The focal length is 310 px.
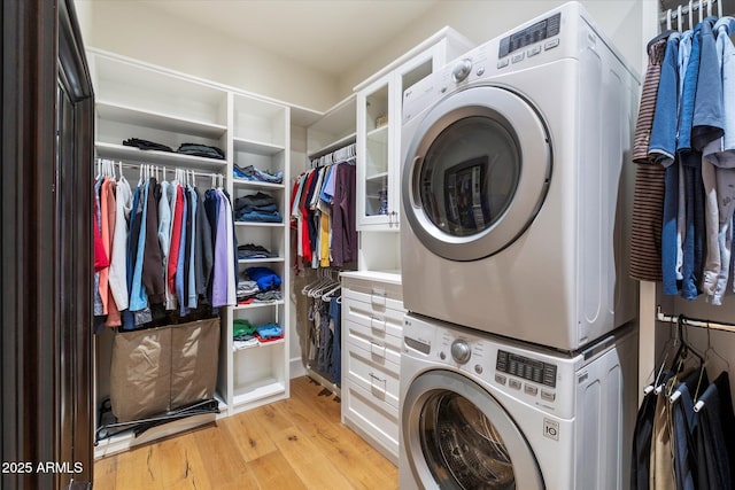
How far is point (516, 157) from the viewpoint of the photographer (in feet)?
2.79

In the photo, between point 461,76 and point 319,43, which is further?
point 319,43

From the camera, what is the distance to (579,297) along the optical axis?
768 mm

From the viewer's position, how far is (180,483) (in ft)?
5.02

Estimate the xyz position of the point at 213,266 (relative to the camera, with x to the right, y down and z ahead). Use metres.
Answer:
(-0.96, 0.14, 1.94)

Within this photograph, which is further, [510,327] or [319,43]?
[319,43]

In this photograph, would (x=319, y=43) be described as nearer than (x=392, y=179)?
No

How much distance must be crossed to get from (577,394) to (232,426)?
2.03 meters

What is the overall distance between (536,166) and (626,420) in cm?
91

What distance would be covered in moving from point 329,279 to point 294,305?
48cm

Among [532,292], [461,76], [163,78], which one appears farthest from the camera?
[163,78]

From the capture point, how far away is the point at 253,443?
183cm

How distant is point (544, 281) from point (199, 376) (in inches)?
82.5

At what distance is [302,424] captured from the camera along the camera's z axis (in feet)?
6.67

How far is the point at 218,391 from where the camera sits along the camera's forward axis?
226 centimetres

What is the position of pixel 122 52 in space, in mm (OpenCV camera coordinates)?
(-1595, -1255, 2018)

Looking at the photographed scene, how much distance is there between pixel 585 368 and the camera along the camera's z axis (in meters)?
0.80

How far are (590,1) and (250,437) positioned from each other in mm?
2866

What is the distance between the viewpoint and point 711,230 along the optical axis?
2.48 ft

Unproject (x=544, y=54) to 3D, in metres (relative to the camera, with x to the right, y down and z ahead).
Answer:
(0.45, -0.48, 0.78)

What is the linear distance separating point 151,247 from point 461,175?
5.60ft

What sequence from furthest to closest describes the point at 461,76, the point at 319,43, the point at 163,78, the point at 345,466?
1. the point at 319,43
2. the point at 163,78
3. the point at 345,466
4. the point at 461,76

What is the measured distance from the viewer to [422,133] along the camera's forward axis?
106 cm
